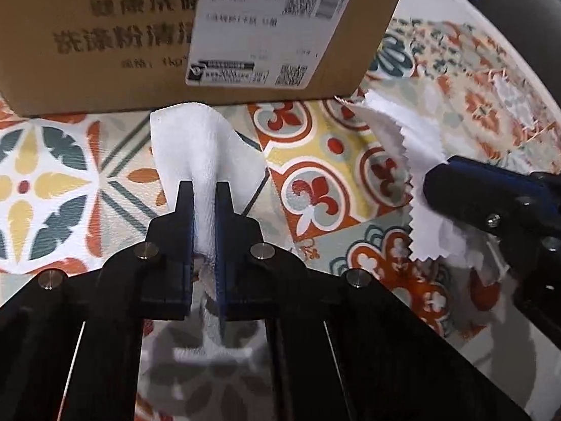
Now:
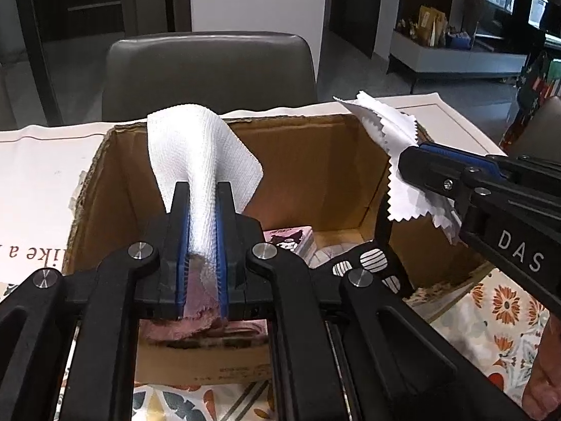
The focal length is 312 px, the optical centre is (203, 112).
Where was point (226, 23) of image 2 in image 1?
out of view
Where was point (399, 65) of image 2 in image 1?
out of view
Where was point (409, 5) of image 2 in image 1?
out of view
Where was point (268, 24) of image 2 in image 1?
out of view
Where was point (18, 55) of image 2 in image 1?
out of view
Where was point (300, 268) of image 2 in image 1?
on the gripper
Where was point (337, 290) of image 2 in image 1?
on the gripper
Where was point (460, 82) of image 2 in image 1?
out of view
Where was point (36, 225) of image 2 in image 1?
out of view
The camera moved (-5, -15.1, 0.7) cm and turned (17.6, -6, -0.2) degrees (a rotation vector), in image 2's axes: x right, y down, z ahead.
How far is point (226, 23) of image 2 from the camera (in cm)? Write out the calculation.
Match in image 1: out of view, so can't triangulate
Depth ≈ 124.8 cm
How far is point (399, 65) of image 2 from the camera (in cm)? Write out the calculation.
Match in image 1: out of view, so can't triangulate
Depth ≈ 213.1 cm
